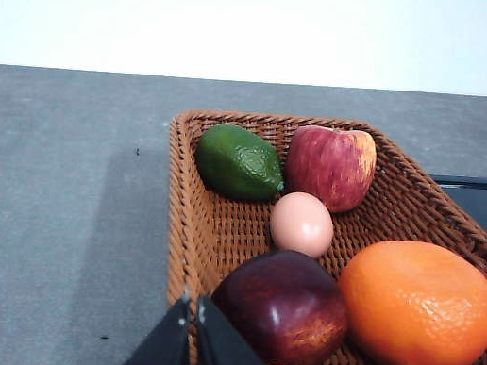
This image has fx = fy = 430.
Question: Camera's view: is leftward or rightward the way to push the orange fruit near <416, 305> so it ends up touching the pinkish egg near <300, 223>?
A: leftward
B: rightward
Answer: A: leftward

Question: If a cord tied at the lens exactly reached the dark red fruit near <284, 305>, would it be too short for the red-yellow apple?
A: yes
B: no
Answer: A: yes

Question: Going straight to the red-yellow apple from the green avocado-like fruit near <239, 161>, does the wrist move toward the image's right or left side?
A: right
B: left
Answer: A: right

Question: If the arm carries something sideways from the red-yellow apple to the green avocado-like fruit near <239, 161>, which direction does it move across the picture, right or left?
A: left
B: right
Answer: A: left

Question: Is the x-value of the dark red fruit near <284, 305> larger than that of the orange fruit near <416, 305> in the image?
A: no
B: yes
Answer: A: no

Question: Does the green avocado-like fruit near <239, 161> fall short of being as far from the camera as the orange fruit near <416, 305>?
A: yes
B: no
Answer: B: no

